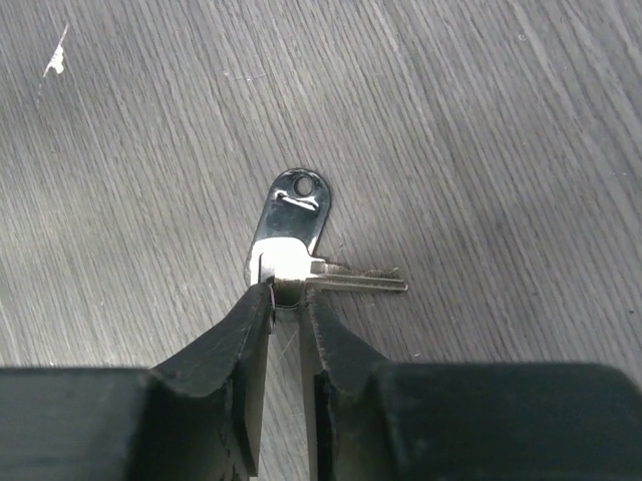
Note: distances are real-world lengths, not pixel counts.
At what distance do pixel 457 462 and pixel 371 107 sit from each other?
12.9 cm

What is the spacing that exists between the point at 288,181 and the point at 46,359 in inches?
5.20

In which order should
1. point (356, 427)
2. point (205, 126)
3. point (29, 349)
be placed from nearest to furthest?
point (356, 427) → point (205, 126) → point (29, 349)

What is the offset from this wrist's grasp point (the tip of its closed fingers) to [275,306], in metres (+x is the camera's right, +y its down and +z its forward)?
(-0.002, 0.003, 0.001)

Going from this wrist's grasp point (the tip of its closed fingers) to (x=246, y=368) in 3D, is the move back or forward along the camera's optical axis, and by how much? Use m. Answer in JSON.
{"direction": "back", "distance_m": 0.066}

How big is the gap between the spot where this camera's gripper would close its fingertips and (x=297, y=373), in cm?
2.8

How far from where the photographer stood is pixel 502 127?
137mm

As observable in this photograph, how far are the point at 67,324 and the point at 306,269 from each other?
4.29 inches

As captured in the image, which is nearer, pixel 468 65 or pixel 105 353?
pixel 468 65

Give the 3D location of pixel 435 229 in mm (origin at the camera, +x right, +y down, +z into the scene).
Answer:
(36, -3, 142)

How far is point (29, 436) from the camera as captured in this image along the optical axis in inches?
1.17

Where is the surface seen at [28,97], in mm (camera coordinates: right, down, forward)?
(-126, -61, 177)

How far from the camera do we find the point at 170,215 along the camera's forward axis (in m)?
0.163

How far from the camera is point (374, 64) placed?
0.475 feet

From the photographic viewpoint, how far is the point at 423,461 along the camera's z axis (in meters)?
0.031

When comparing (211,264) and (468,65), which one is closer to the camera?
(468,65)

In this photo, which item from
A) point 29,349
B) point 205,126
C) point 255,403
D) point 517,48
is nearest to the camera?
point 255,403

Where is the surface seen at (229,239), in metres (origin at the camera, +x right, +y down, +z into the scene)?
(-0.034, 0.000, 0.158)

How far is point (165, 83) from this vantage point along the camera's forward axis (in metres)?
0.162

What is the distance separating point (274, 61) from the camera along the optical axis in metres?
0.152

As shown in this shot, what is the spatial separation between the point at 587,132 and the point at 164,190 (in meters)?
0.142

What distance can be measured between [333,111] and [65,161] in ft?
0.373

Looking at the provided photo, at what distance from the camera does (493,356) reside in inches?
5.46

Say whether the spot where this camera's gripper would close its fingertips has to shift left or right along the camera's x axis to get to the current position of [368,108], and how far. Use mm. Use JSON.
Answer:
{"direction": "right", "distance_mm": 29}

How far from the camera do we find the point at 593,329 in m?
0.133

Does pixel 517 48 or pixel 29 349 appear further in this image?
pixel 29 349
